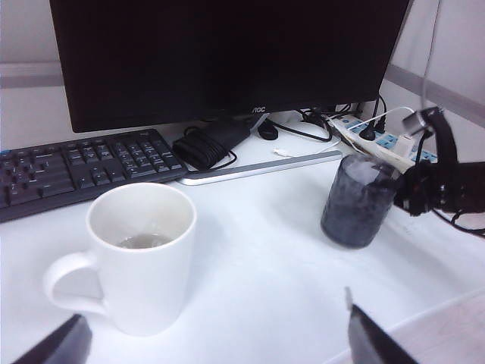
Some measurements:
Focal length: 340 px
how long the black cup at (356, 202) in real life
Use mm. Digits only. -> 119
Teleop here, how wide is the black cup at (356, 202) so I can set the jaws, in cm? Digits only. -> 7.1
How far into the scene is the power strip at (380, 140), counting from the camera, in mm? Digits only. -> 776
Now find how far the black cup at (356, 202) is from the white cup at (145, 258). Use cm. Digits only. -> 25.1
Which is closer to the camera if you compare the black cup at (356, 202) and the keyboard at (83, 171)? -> black cup
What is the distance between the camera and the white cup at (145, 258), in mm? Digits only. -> 251
